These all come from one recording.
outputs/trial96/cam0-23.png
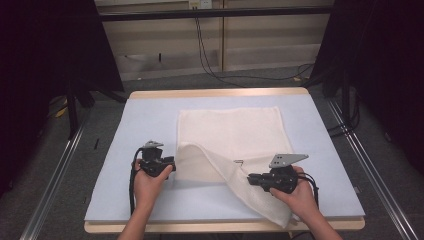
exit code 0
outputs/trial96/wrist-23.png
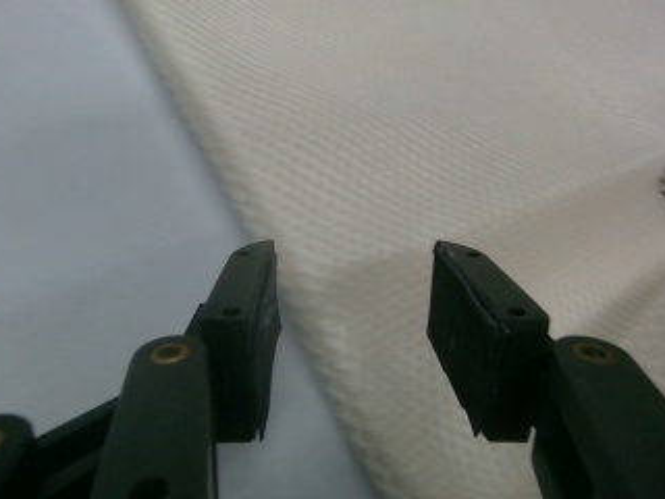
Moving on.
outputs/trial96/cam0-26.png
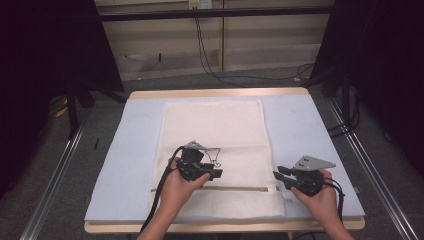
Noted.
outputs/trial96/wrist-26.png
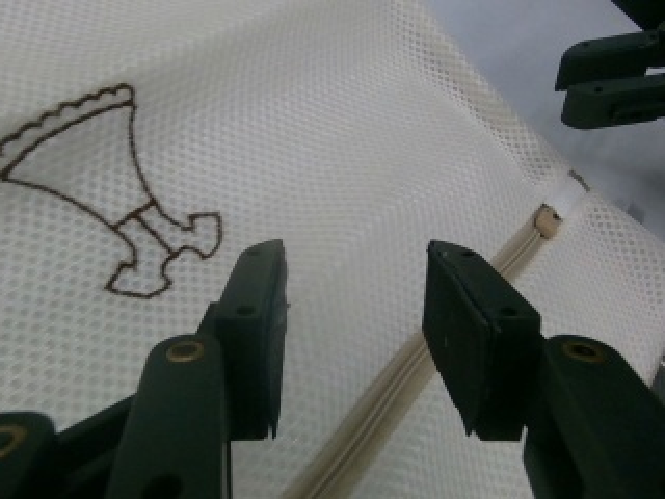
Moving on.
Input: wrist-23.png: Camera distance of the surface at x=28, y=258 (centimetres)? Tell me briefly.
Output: Roughly 11.2 centimetres from the viewpoint.
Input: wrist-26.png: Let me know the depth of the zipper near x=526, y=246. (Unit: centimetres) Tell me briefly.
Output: 21.6 centimetres from the camera.
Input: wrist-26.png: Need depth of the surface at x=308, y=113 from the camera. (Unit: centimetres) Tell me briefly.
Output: Approximately 20.4 centimetres.
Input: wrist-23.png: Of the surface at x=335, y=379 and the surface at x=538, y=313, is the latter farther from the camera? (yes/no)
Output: No
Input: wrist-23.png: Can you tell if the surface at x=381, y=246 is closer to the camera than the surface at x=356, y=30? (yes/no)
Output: Yes
